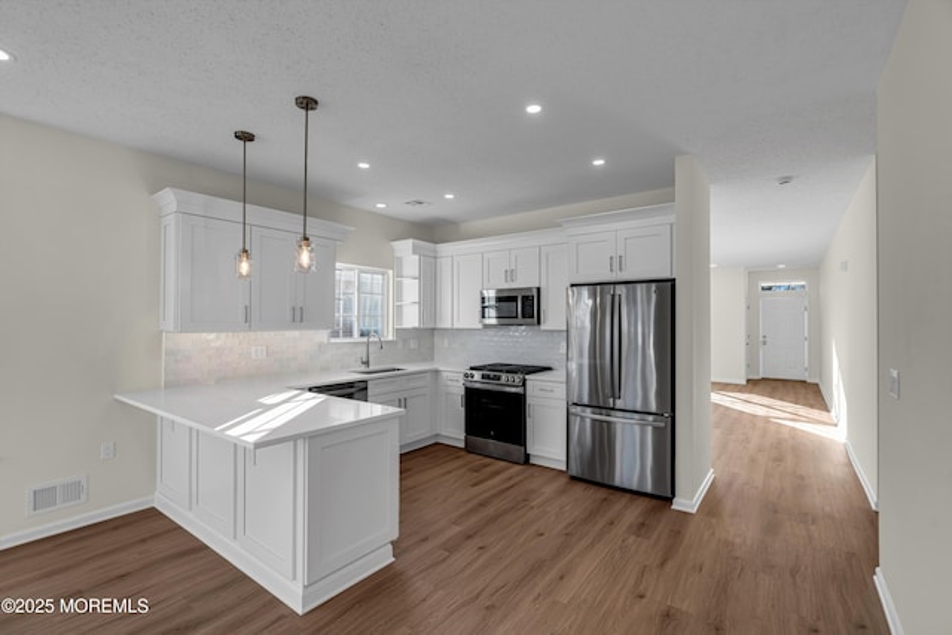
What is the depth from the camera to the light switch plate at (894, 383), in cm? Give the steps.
Edges: (894, 369), (894, 398)
Physical size across the view: about 13.9 cm
Size in pixels = 398 - 369 = 29 px
Focal length: about 450 px
Depth = focal length * physical size / size in pixels = 450 * 13.9 / 29 = 215.7 cm
